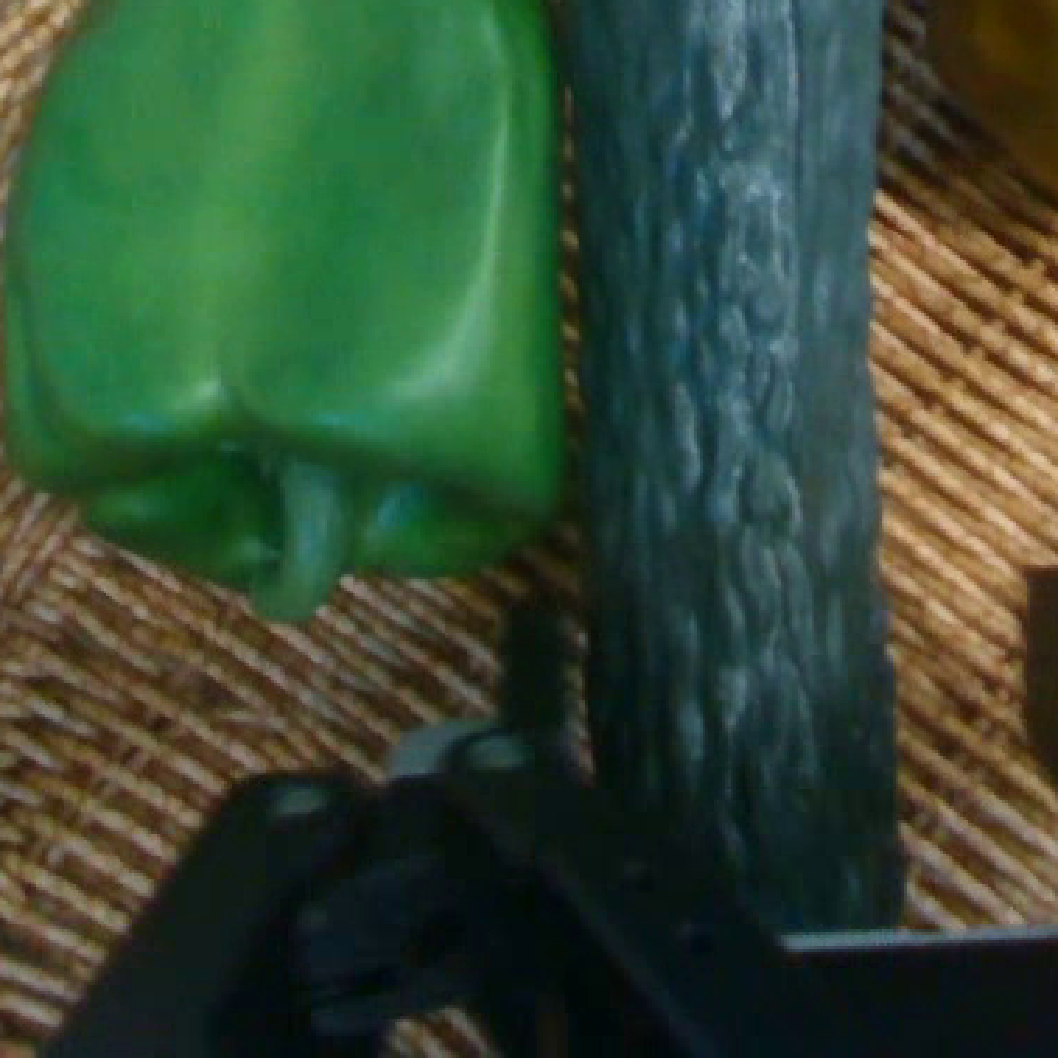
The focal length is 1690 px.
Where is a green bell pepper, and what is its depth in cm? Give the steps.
Pixel: (298, 247)
Opposite edges: (2, 255), (554, 245)
Apparent size = √((554 - 2)² + (255 - 245)²) = 552 px
True size ≈ 6.2 cm
Distance = focal length · true size / apparent size = 1690 · 6.2 / 552 = 19.0 cm
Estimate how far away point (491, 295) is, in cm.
18.7
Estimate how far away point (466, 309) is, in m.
0.185
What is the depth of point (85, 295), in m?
0.187
